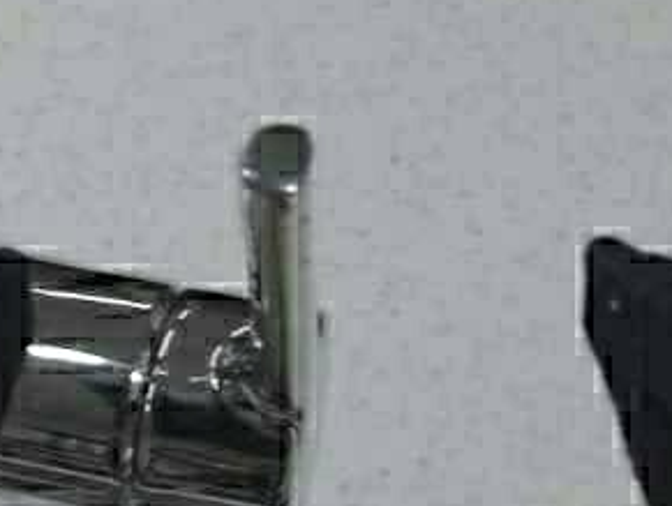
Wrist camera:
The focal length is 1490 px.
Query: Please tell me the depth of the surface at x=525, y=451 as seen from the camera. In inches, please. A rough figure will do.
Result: 17 inches
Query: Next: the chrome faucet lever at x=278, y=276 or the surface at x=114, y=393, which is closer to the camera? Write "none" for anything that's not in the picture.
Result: the chrome faucet lever at x=278, y=276
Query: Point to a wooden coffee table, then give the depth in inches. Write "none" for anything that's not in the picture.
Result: none
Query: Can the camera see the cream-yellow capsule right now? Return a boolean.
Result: false
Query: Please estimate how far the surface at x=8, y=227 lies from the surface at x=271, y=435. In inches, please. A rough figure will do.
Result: 10 inches
